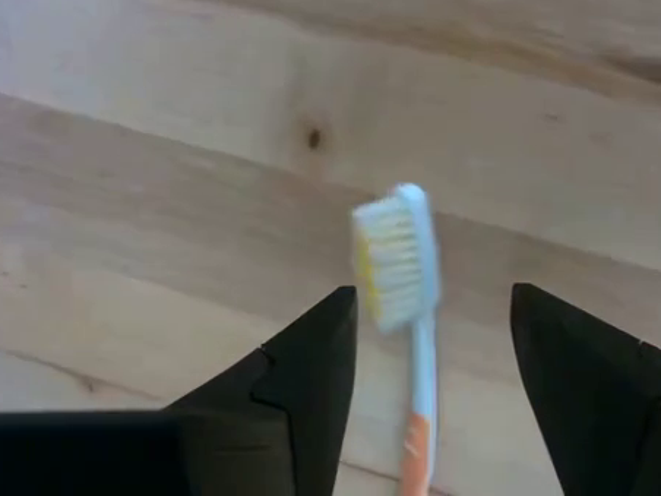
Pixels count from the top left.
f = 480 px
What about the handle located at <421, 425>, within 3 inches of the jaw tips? Yes.
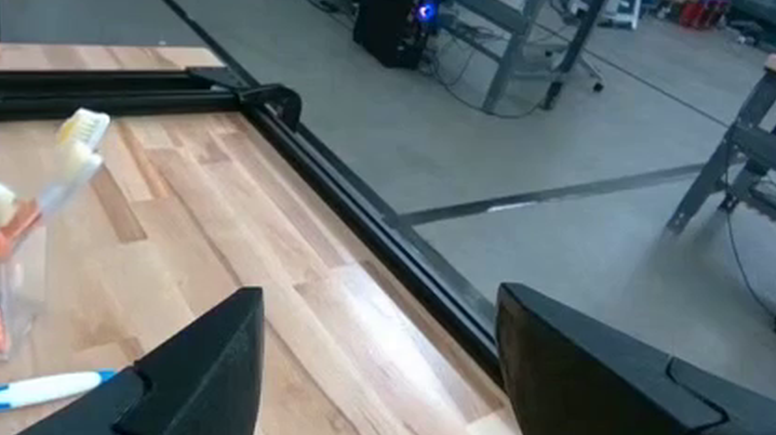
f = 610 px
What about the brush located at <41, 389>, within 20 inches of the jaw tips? Yes.
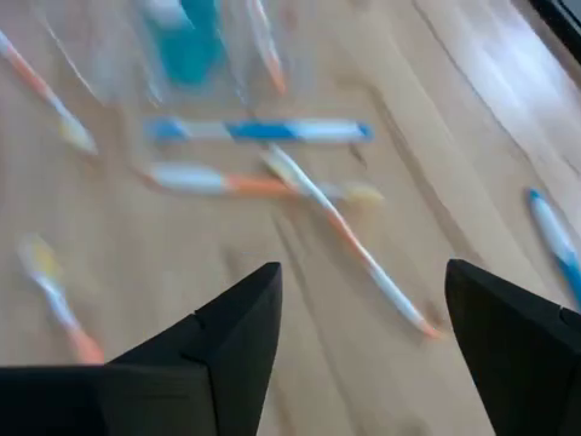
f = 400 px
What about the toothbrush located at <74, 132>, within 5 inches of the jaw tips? No.
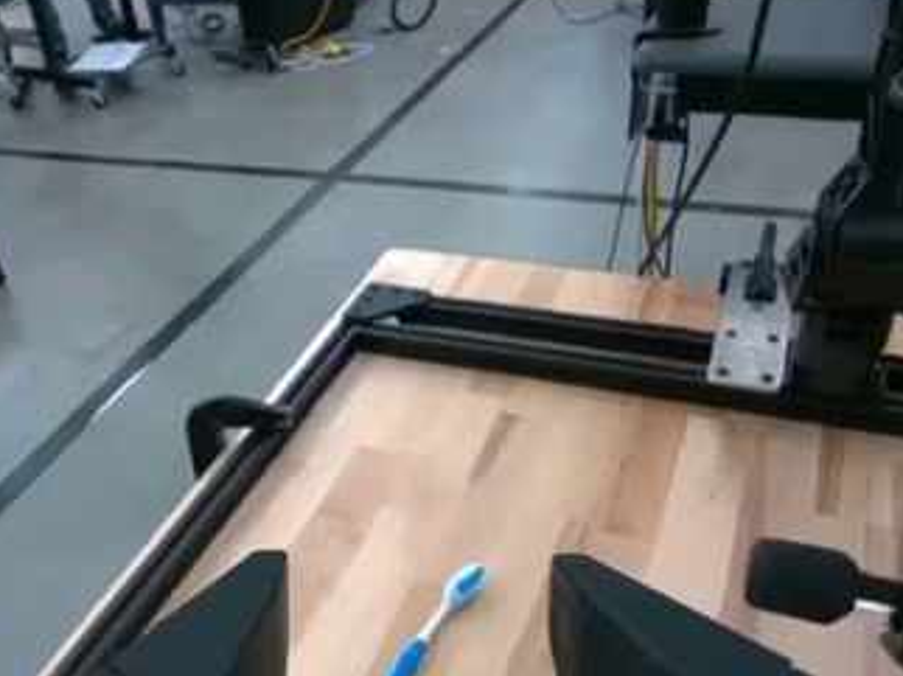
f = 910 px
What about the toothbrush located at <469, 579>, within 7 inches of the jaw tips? No.
